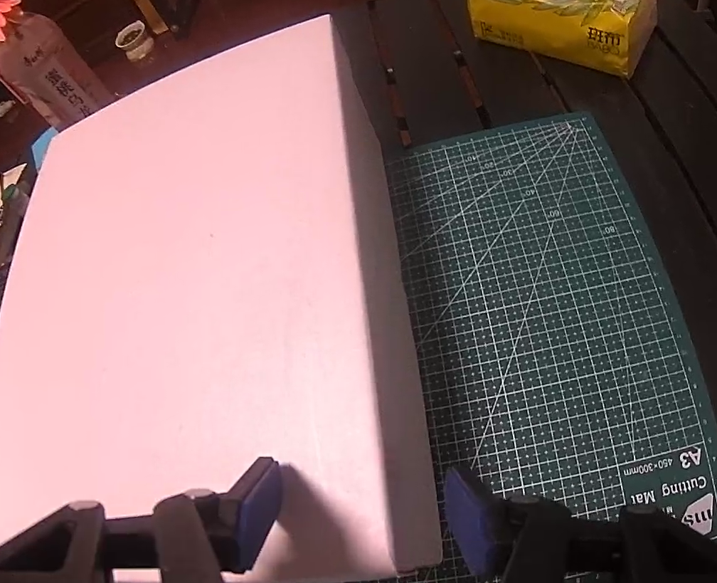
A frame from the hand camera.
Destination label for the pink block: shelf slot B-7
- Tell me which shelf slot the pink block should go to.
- The pink block should go to shelf slot B-7.
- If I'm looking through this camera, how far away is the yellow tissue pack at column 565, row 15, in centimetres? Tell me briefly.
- Estimated at 33.1 centimeters.
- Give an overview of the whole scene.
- A large pale pink block-shaped object sits on a dark slatted surface, partly covering a green cutting mat. A yellow package lies near the top right, and a bottle and a small round container are at the upper left. Two dark gripper fingers reach in from the bottom edge.
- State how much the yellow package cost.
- Can't tell from the photo
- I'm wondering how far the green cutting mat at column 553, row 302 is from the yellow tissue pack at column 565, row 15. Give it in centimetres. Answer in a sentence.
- I get 22.2 centimeters.
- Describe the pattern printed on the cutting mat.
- White grid with angled lines
